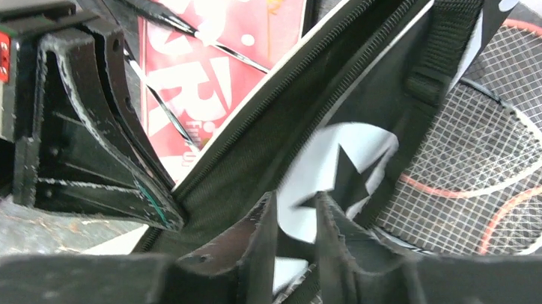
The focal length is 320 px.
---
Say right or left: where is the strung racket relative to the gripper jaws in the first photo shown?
Right

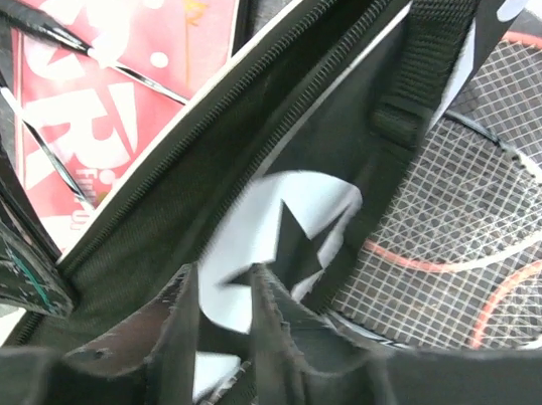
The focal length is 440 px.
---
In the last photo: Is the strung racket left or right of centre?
Right

